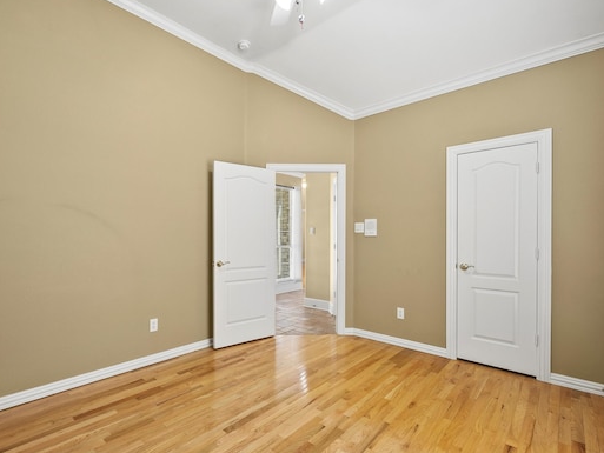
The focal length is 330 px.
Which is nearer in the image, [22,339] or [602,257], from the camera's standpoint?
[22,339]

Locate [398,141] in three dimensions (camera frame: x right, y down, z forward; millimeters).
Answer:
(1126, -999, 4033)

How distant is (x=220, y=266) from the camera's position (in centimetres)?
351

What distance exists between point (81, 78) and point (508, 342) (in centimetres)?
442

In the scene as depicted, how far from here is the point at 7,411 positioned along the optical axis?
7.03ft

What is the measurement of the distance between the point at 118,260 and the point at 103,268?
142mm

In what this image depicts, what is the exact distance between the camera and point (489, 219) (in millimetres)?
3359

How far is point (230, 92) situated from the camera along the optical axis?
12.4 feet

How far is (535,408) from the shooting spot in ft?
8.33

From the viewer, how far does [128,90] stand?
2894mm

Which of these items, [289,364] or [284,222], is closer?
[289,364]

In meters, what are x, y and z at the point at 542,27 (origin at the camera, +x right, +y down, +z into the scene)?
(1.92, -1.60, 2.85)

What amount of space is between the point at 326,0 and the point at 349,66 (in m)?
0.91

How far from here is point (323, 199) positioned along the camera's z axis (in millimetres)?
5832

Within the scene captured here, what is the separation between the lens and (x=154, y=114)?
309cm

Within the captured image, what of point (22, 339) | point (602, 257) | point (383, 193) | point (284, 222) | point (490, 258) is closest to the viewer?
point (22, 339)

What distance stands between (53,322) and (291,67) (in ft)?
11.1

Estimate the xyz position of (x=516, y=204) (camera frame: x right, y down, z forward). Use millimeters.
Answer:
(1963, -202, 3209)

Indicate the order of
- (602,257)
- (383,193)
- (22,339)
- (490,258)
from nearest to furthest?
(22,339) < (602,257) < (490,258) < (383,193)

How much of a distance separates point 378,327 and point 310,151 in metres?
2.34

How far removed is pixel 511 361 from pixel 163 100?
4134 mm

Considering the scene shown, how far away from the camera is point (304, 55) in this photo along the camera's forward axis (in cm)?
351

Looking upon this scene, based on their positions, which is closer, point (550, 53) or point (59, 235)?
point (59, 235)
